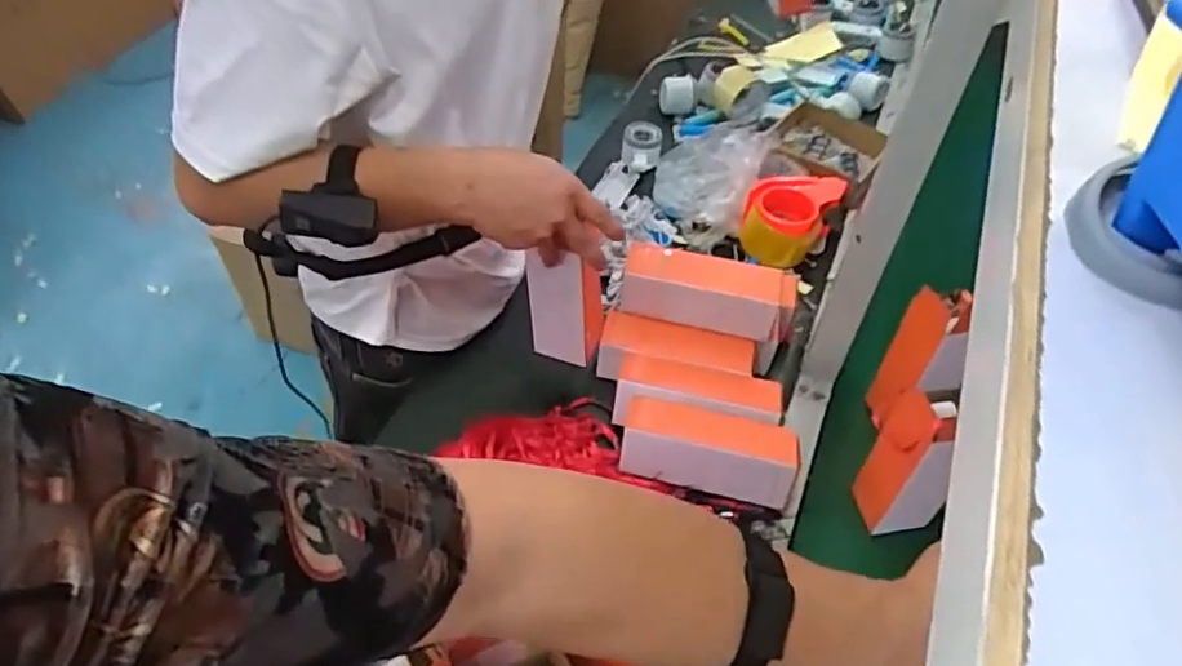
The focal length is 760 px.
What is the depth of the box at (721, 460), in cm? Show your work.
Endpoints: (623, 429), (797, 473)
Actual size: about 19.1 cm
Apparent size = sqrt((797 - 623)^2 + (473 - 429)^2) = 179 px
Depth = focal length * actual size / apparent size = 760 * 19.1 / 179 = 81.1 cm
